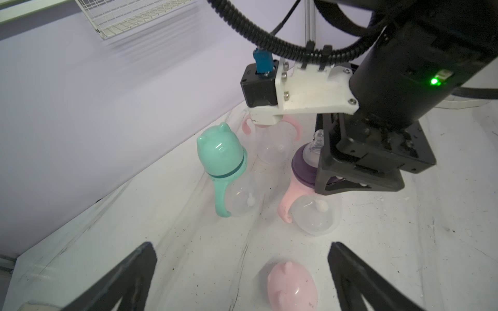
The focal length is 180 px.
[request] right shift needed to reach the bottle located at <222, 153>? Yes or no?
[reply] no
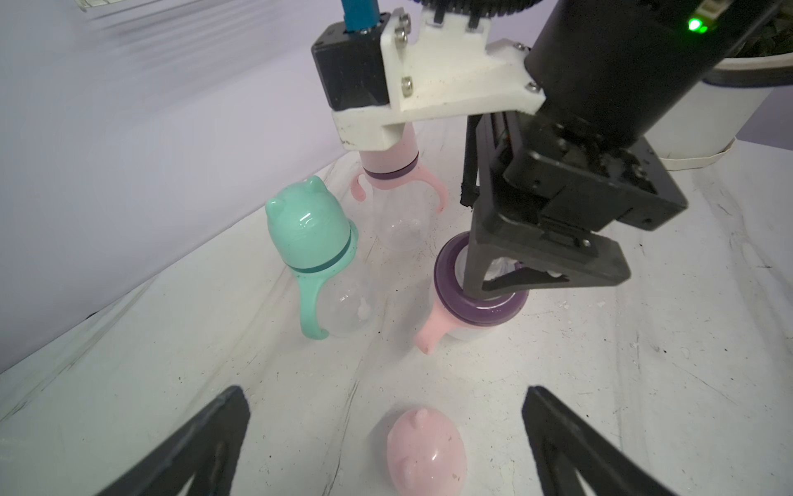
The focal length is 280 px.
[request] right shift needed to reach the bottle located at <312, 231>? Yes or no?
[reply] no
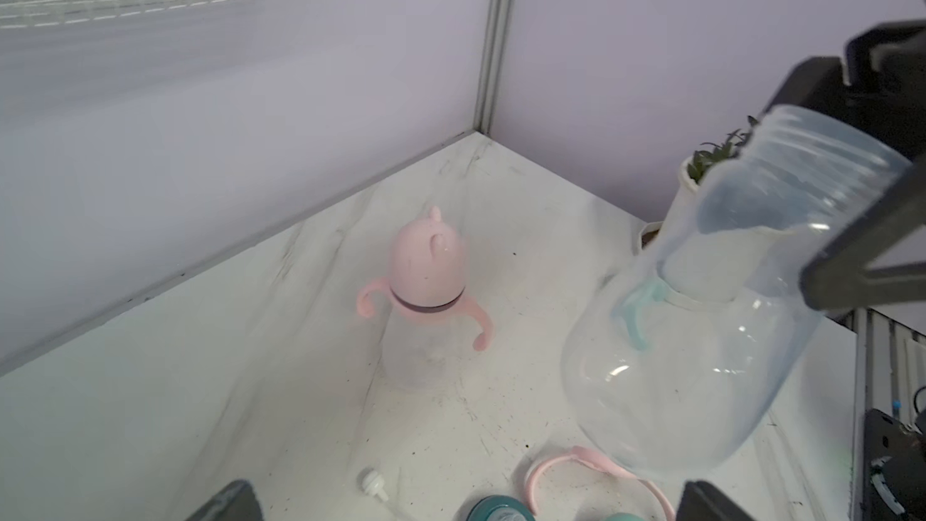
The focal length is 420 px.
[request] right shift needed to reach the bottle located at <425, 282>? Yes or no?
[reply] no
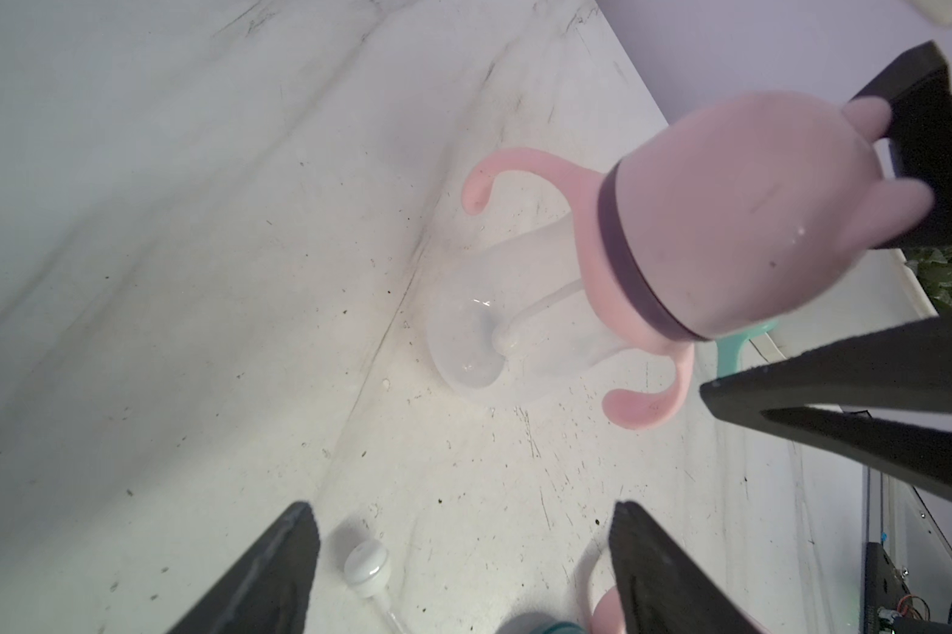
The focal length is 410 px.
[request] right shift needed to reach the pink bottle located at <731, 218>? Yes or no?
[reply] yes
